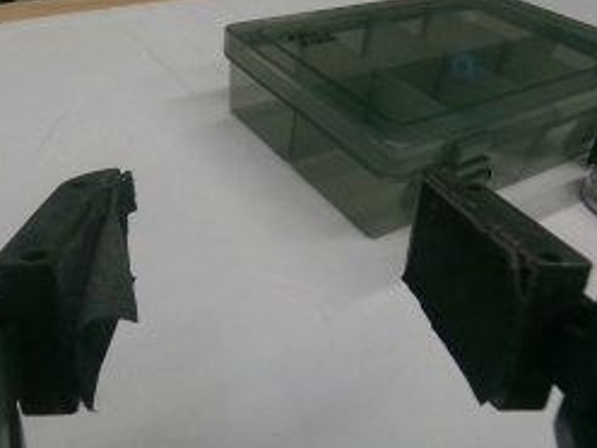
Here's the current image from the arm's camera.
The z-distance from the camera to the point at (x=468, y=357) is 0.09 meters.
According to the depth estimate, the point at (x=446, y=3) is 0.35 meters from the camera.
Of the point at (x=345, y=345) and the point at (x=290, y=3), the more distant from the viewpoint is the point at (x=290, y=3).
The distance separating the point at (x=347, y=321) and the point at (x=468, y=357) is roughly 0.10 meters.
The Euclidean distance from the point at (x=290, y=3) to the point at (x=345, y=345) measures 0.35 meters.
